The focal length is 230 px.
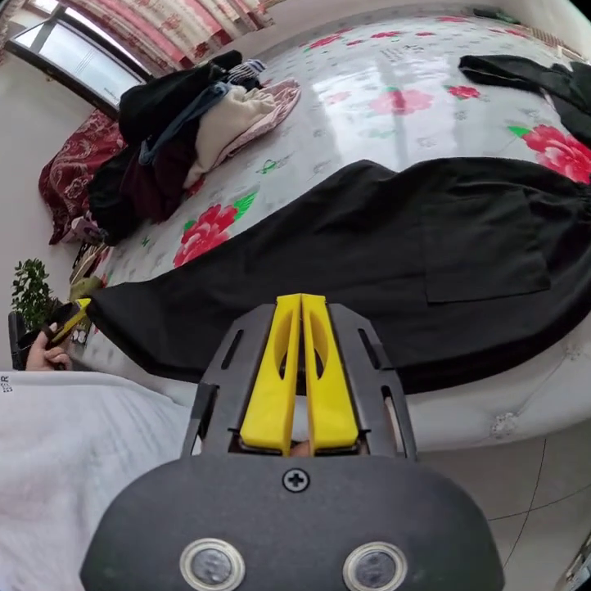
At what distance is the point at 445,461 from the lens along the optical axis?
193 mm

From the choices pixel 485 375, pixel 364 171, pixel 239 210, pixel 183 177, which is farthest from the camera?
pixel 183 177

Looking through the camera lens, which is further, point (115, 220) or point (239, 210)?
point (115, 220)

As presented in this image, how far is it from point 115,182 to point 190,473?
44.17 inches

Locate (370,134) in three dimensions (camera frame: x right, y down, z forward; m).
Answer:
(0.166, -0.352, 0.420)

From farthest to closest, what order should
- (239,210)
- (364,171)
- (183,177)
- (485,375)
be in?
(183,177) > (239,210) > (364,171) > (485,375)

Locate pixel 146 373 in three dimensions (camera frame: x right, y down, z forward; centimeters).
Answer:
(-37.4, 19.4, 48.3)

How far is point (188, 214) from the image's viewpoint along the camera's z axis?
2.159ft

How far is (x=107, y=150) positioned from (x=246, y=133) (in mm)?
1526

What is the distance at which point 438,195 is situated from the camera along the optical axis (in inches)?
11.06

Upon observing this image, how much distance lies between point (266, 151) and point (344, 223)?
1.340ft

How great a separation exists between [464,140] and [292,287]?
1.444 feet

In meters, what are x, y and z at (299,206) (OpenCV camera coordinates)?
(0.007, -0.156, 0.388)

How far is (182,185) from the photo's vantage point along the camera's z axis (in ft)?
2.32

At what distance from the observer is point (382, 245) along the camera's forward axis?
1.008ft

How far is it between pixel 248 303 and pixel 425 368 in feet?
0.93

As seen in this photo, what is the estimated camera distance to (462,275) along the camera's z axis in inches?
9.22

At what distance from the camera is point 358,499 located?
3.9 cm

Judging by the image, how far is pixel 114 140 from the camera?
47.44 inches

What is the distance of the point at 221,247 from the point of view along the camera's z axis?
1.539 feet

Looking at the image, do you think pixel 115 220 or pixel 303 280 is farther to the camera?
pixel 115 220

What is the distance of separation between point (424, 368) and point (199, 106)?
0.82m
